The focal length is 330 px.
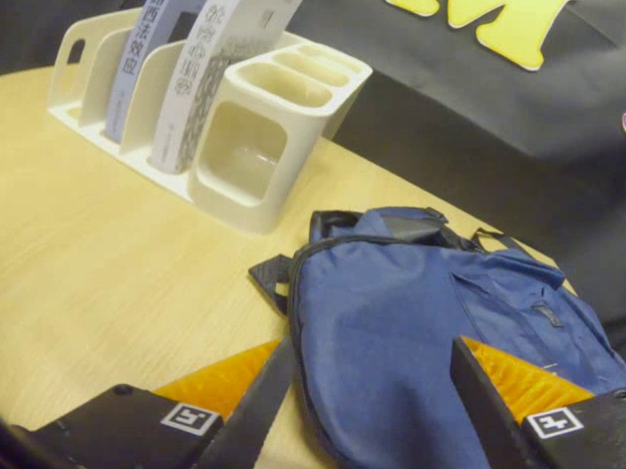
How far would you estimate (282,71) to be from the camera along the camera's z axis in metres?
0.306

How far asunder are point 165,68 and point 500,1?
62.6 centimetres

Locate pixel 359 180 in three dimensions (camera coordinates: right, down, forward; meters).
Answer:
(0.075, -0.099, 0.523)

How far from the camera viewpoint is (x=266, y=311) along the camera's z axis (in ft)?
0.783

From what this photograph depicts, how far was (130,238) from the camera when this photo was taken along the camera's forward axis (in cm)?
24.2

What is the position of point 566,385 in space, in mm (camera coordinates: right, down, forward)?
(88, 65, 81)

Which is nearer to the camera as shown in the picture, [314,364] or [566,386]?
[566,386]

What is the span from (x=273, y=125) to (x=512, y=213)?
1.842 ft

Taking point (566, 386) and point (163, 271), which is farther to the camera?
point (163, 271)

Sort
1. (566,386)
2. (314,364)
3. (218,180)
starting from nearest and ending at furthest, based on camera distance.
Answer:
(566,386) < (314,364) < (218,180)

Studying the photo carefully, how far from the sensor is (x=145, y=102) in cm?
29.9

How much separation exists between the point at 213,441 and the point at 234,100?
26.1cm

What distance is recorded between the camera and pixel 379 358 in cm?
18.2

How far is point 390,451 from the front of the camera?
12.8 cm

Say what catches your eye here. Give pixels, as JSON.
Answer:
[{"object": "pale wood table", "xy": [34, 266]}]

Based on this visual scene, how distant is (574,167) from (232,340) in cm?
67.0

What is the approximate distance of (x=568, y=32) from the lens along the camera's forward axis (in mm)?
381

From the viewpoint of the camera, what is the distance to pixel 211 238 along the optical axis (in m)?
0.281
